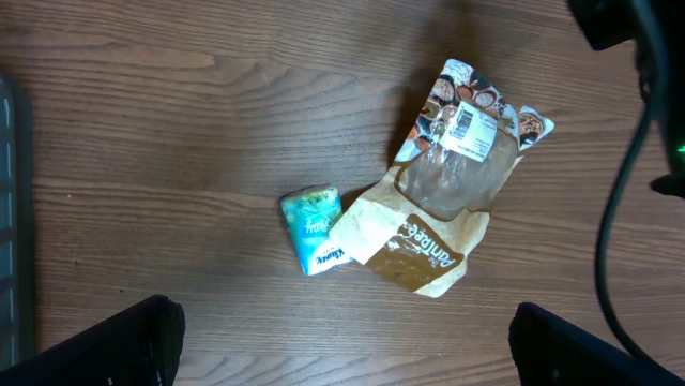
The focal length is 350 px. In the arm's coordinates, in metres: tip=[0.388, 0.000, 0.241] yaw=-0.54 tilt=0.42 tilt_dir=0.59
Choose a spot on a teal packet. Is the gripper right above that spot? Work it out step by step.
Teal packet: at (313, 209)
Where the gripper would land: (297, 214)
Error right in the picture: about 0.014 m
Error up in the picture: about 0.005 m
Picture right, in the arm's axes = (cos(yaw), sin(yaw)) = (cos(-0.54), sin(-0.54)) = (0.858, -0.514)
Picture up, in the arm's axes = (-sin(yaw), cos(yaw)) = (0.514, 0.858)
Move = error right * picture right + error up * picture up = 0.014 * (0.858, -0.514) + 0.005 * (0.514, 0.858) = (0.015, -0.003) m
Goal = tip + move = (0.388, 0.000) + (0.015, -0.003) = (0.403, -0.003) m
Length of the move = sqrt(0.015^2 + (-0.003)^2) = 0.015 m
Lined up (within 0.02 m)? 0.015 < 0.02, so yes
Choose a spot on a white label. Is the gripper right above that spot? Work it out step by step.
White label: at (467, 138)
Where the gripper would land: (297, 214)
Error right in the picture: about 0.142 m
Error up in the picture: about 0.067 m
Picture right, in the arm's axes = (cos(yaw), sin(yaw)) = (cos(-0.54), sin(-0.54)) = (0.858, -0.514)
Picture up, in the arm's axes = (-sin(yaw), cos(yaw)) = (0.514, 0.858)
Move = error right * picture right + error up * picture up = 0.142 * (0.858, -0.514) + 0.067 * (0.514, 0.858) = (0.156, -0.016) m
Goal = tip + move = (0.388, 0.000) + (0.156, -0.016) = (0.544, -0.016) m
Length of the move = sqrt(0.156^2 + (-0.016)^2) = 0.157 m
Lined up (within 0.02 m)? 0.157 >= 0.02, so no
